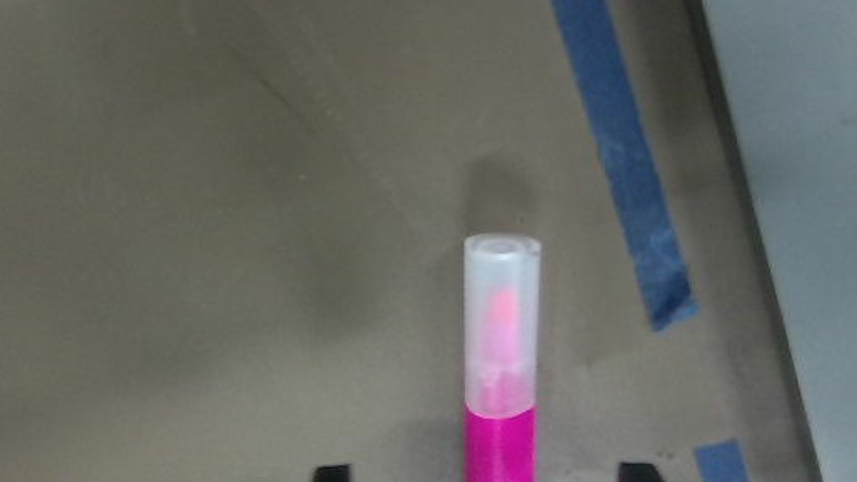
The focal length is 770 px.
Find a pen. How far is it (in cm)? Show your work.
Location: (502, 264)
Edges: (466, 428), (534, 428)
Span in the image = 534 - 466 = 68 px
True span ≈ 1.5 cm
Depth = focal length · true span / span in the image = 770 · 1.5 / 68 = 17.0 cm
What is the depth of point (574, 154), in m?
0.16
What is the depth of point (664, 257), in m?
0.16
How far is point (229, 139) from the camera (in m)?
0.16
